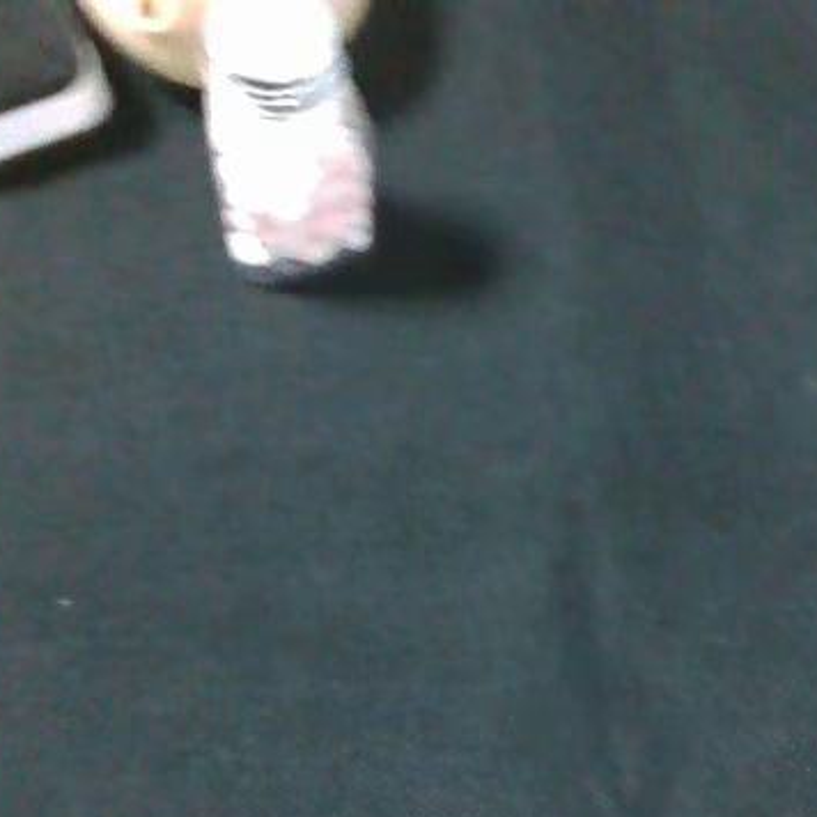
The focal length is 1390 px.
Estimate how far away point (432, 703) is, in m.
0.372
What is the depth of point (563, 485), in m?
0.399
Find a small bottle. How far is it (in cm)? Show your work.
Location: (288, 127)
Edges: (210, 144), (371, 135)
Size in pixels = sqrt((371 - 210)^2 + (144 - 135)^2) = 161 px
Actual size ≈ 4.3 cm
Depth = focal length * actual size / size in pixels = 1390 * 4.3 / 161 = 37.1 cm
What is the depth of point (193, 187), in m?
0.422
